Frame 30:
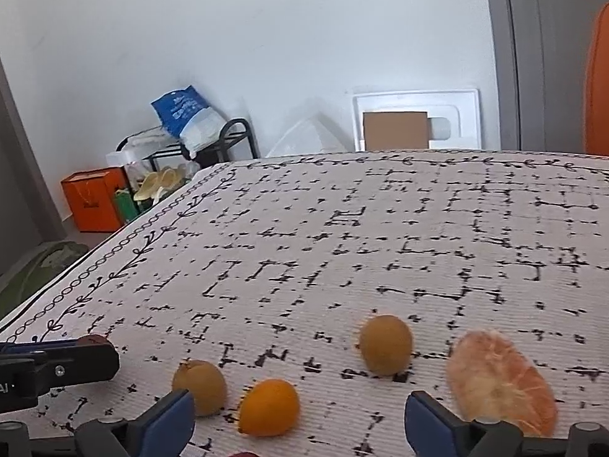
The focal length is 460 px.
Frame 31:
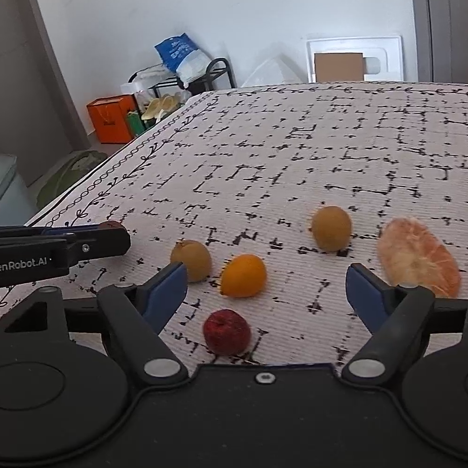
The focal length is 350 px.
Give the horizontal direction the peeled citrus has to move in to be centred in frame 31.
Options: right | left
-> left
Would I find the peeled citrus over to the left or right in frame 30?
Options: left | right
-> right
